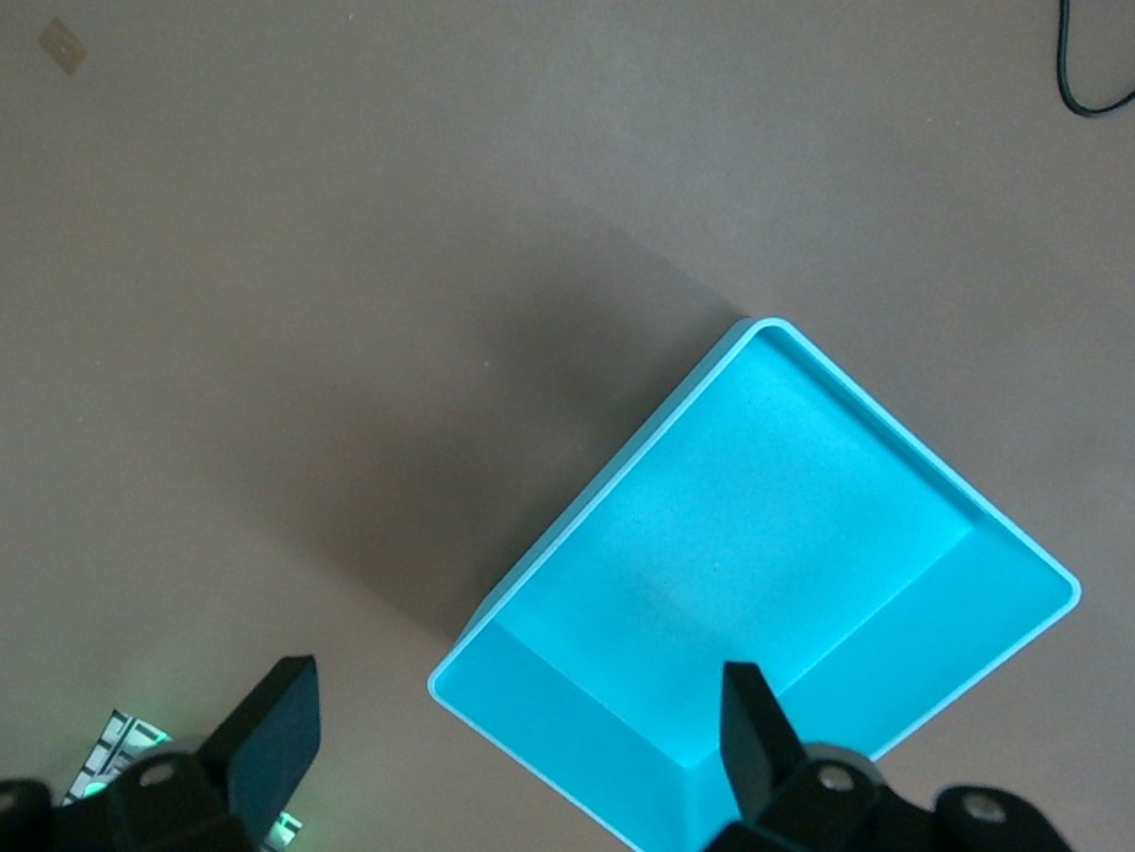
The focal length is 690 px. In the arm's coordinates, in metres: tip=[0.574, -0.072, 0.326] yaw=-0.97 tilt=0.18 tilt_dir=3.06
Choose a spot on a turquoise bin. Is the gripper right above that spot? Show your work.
Turquoise bin: pixel (774, 528)
Where the gripper would land: (605, 394)
Offset right in the image: about 0.119 m
Offset up in the image: about -0.095 m
Image right, in the arm's axes = (cos(yaw), sin(yaw)) = (cos(-0.97), sin(-0.97)) = (0.565, -0.825)
Image up, in the arm's axes = (-sin(yaw), cos(yaw)) = (0.825, 0.565)
Move = offset right * image right + offset up * image up = 0.119 * (0.565, -0.825) + (-0.095) * (0.825, 0.565) = (-0.011, -0.152) m
New position = tip + move = (0.574, -0.072) + (-0.011, -0.152) = (0.563, -0.224) m
Length of the move = sqrt((-0.011)^2 + (-0.152)^2) = 0.152 m
Lined up (within 0.02 m)? 0.152 >= 0.02, so no
